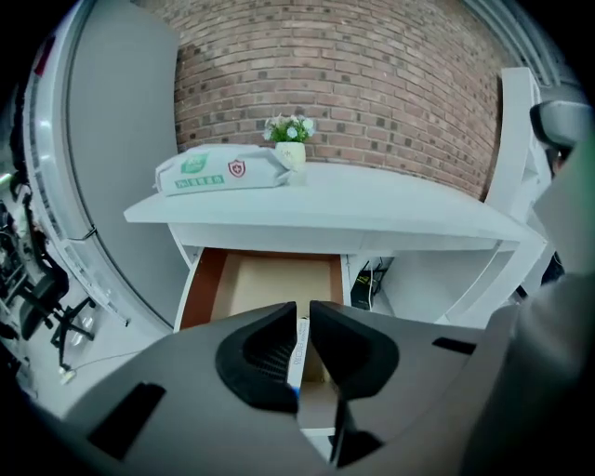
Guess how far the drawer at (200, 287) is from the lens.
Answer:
approximately 10 inches
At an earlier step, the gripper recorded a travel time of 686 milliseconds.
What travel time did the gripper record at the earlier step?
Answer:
The gripper recorded a travel time of 686 milliseconds.
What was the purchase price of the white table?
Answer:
The photo cannot show its price.
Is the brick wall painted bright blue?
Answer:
No, it is not.
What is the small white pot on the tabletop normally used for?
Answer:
It is normally used for holding a plant or flowers.
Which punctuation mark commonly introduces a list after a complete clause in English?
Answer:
The colon.
